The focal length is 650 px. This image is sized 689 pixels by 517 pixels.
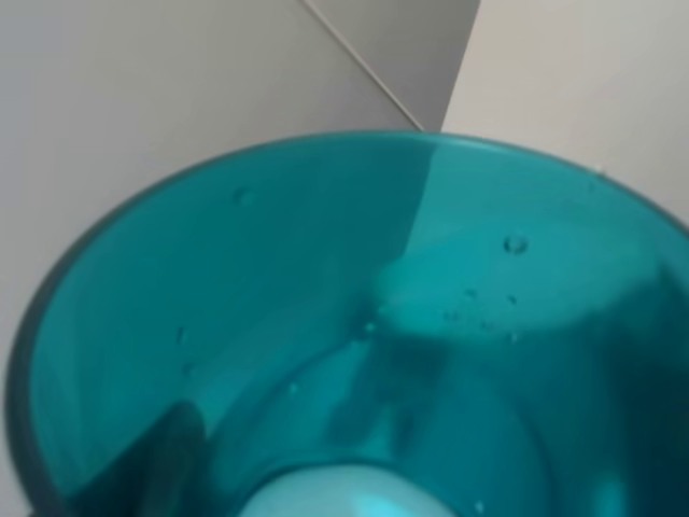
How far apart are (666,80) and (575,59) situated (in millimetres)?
66

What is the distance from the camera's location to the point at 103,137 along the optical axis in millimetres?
341

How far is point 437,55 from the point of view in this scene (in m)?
0.508

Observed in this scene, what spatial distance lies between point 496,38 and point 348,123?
0.382 feet

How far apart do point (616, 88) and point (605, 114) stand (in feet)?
0.057

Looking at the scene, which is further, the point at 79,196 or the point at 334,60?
the point at 334,60

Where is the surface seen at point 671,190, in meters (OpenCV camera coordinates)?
(0.144, -0.028, 0.289)

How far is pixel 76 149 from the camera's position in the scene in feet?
1.092

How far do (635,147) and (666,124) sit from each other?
0.017 metres

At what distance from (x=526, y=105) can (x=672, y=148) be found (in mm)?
104

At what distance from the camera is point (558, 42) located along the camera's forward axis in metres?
0.402

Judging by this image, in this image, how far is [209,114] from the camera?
0.379 m

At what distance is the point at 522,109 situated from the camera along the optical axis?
0.388 m

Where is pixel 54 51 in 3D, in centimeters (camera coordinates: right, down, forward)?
(-14.3, -10.1, 32.8)

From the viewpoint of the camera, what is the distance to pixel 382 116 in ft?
1.543

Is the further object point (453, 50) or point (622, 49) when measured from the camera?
point (453, 50)

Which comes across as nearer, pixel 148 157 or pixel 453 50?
pixel 148 157

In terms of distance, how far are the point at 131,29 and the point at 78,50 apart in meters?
0.033

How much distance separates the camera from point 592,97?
356 mm

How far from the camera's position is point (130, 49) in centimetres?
35.2

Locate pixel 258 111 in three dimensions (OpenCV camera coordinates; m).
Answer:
(-0.051, -0.088, 0.400)
